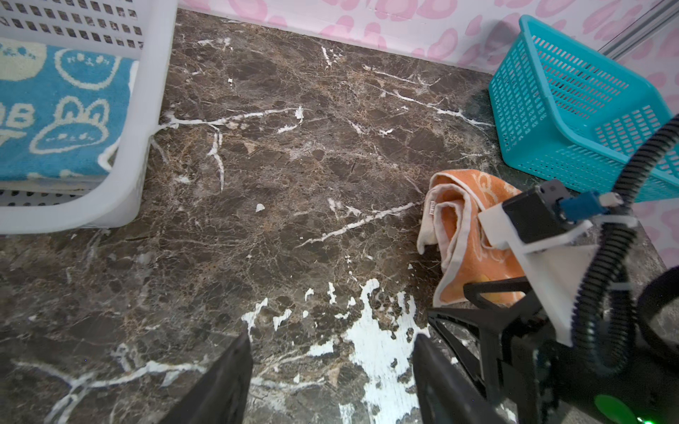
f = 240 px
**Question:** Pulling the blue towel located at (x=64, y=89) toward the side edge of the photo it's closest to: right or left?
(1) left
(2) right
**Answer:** 1

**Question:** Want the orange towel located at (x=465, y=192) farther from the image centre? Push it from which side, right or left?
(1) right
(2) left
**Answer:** 2

